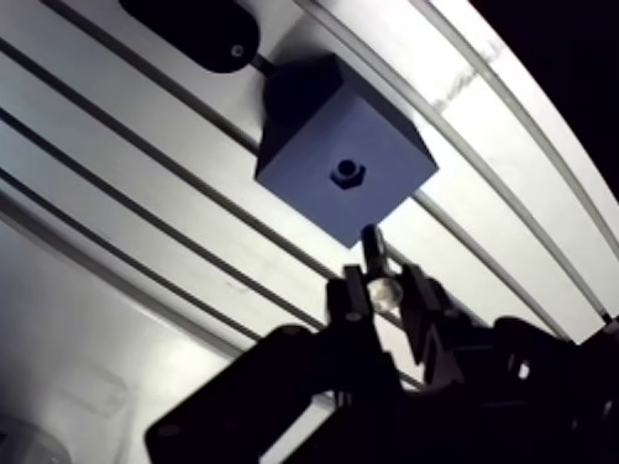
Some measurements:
Q1. The surface at (363, 309) is how far from the camera?
A1. Roughly 14.2 centimeters.

Q2. Has the surface at (344, 20) got more than 20 centimeters of space between it and the camera? True or false?
A2. True.

Q3. Using depth, how far is the surface at (576, 249) from the surface at (363, 309)?
A3. Roughly 32.8 centimeters.

Q4. What's the range from the camera to the surface at (140, 167)?
A4. Roughly 33.2 centimeters.

Q5. Please give distance of the surface at (346, 226) from the surface at (344, 20).
A5. Roughly 12.9 centimeters.

Q6. Which of these is closer to the viewer: the surface at (576, 249) or the surface at (346, 226)?
A6. The surface at (346, 226).

